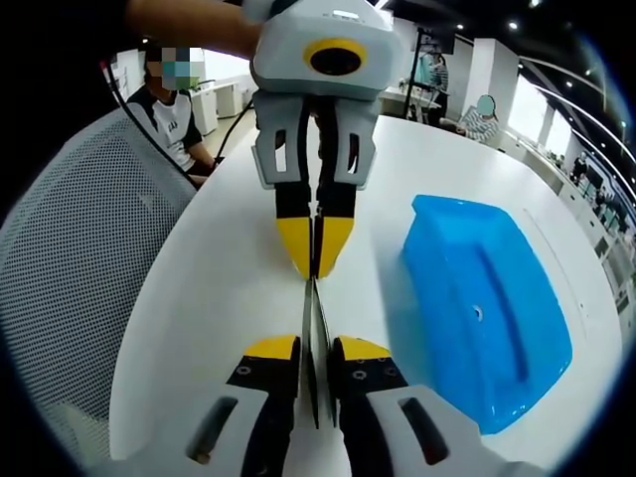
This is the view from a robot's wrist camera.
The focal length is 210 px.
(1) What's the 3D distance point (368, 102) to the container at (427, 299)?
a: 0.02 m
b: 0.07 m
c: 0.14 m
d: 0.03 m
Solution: c
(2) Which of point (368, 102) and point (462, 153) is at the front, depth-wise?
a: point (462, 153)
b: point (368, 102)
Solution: b
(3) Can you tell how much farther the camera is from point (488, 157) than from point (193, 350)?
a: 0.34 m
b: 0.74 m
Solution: a
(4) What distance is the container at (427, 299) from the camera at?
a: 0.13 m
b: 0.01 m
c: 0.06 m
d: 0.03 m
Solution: a
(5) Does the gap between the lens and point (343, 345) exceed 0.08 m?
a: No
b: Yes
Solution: b
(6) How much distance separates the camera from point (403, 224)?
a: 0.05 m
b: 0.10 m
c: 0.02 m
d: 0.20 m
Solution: d
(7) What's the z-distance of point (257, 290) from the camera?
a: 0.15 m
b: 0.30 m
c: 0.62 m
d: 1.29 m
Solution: a
